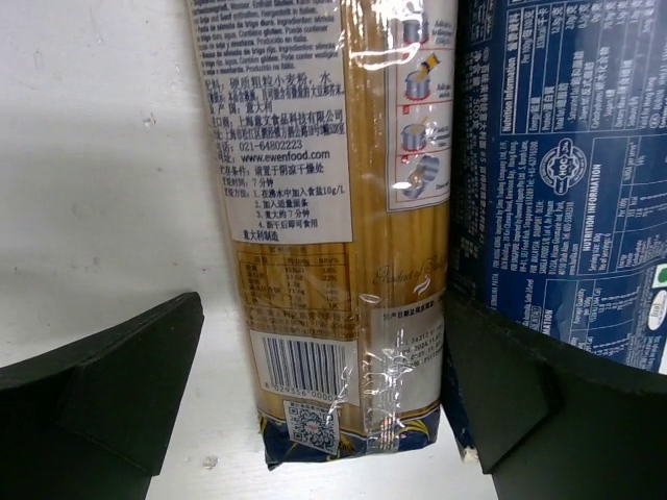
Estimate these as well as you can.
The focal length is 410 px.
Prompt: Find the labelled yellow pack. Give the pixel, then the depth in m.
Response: <344, 208>, 0.123 m

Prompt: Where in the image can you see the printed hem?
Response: I don't see the printed hem anywhere in the frame.

